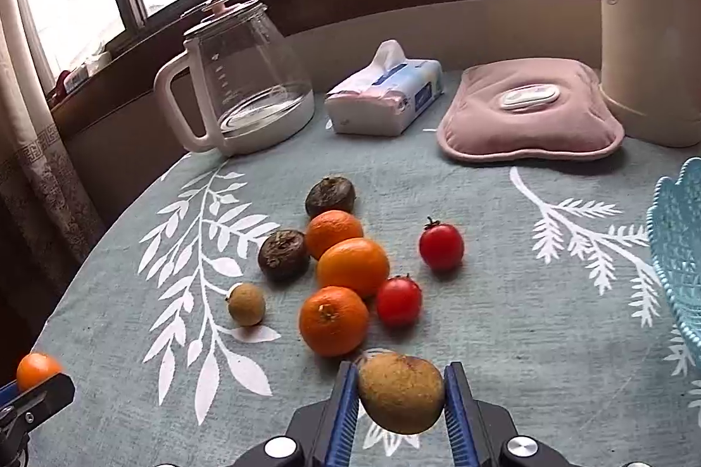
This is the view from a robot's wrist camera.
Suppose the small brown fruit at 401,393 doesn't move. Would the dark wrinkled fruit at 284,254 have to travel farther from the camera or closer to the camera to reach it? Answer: Closer
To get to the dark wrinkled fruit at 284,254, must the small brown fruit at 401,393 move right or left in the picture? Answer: Left
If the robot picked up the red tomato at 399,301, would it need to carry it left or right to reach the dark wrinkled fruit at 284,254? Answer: Left
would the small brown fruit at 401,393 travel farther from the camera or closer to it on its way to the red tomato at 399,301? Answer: Farther
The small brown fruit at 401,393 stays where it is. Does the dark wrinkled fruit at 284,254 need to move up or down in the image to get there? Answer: Down
